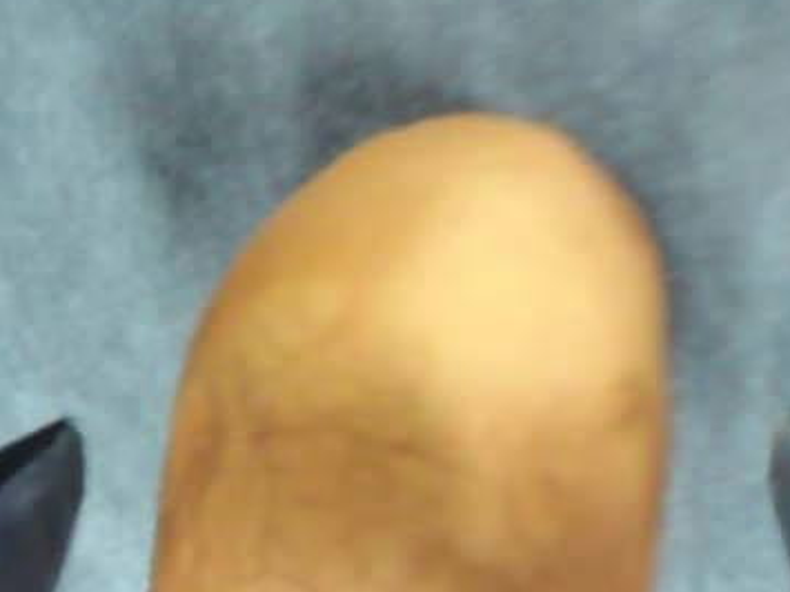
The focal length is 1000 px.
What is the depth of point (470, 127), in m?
0.118
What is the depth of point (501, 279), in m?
0.102
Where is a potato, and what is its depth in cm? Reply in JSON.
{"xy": [415, 435], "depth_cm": 9.5}
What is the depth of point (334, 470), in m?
0.096
